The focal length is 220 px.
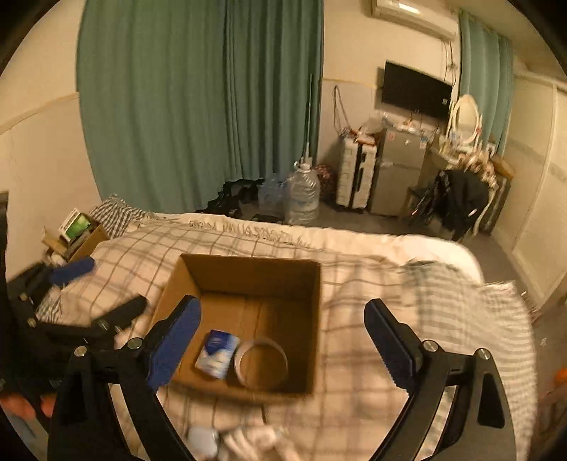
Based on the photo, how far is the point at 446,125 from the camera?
1.49 meters

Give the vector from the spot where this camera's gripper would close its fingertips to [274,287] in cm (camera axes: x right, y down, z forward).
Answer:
(-1.7, 4.6, 22.8)

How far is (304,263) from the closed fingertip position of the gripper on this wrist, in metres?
0.18

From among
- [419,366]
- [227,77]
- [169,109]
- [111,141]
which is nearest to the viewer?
[419,366]

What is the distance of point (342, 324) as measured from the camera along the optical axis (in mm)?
312

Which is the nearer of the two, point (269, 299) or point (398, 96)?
point (269, 299)

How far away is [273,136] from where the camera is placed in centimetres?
205.8

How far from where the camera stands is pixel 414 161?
5.026 ft

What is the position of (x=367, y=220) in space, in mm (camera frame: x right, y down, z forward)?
(735, -154, 1814)

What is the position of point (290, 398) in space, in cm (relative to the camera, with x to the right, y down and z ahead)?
(0.7, 16.7, 18.4)

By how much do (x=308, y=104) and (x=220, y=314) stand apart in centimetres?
209.7

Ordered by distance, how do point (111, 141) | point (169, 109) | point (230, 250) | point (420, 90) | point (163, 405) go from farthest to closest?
point (420, 90), point (169, 109), point (111, 141), point (230, 250), point (163, 405)

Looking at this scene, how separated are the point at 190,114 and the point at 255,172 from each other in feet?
3.51

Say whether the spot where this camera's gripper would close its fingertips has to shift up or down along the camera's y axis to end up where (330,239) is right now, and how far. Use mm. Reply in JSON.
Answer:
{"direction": "up", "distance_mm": 33}

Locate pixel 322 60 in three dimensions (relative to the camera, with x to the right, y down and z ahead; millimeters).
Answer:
(357, -1623, 1492)

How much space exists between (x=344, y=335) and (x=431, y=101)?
224.4cm

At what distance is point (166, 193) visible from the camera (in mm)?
1271

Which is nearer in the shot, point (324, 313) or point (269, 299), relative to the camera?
point (324, 313)

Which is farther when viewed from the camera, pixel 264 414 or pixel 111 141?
pixel 111 141

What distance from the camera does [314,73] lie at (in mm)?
1600

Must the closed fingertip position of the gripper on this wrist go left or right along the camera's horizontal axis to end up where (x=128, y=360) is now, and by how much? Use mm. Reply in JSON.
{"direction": "left", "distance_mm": 58}

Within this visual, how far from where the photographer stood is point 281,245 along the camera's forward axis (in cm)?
51.0

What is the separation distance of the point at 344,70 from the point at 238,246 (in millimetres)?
1983

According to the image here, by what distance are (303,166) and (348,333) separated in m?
1.48

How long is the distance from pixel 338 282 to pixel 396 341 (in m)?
0.33

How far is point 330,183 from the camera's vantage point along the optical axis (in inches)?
74.86

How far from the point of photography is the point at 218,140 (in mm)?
1874
